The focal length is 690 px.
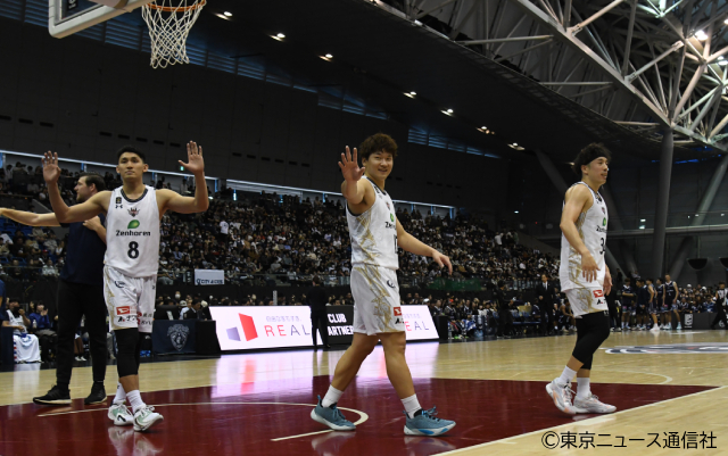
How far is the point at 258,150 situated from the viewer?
121 ft

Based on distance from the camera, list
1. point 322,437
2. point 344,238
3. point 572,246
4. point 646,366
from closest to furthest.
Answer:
1. point 322,437
2. point 572,246
3. point 646,366
4. point 344,238

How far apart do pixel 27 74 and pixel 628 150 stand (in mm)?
32486

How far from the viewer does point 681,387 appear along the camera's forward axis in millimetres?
6949

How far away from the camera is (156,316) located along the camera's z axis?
16.2 m

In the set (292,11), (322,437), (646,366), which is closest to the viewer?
(322,437)

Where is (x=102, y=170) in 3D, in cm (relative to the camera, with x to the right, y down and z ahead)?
(-1232, -274, 3278)

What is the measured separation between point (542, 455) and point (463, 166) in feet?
149

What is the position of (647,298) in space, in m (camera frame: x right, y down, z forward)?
(10.31, 2.56, 25.22)

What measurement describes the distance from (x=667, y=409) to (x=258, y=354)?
11.3m

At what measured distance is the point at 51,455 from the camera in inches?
158

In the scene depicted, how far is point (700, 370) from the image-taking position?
8.97 metres

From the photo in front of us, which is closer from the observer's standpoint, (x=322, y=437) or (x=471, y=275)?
(x=322, y=437)

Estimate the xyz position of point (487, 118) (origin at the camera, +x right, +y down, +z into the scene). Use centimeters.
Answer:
(645, -571, 3628)

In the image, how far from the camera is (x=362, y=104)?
4044 cm

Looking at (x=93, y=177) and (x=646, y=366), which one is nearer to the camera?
(x=93, y=177)

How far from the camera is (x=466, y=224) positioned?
4444cm

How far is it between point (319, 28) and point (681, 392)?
21660 mm

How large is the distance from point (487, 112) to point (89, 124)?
1895cm

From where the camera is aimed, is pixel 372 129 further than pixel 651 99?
Yes

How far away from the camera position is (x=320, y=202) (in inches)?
1471

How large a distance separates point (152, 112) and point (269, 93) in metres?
6.37

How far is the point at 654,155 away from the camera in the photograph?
43.1 m
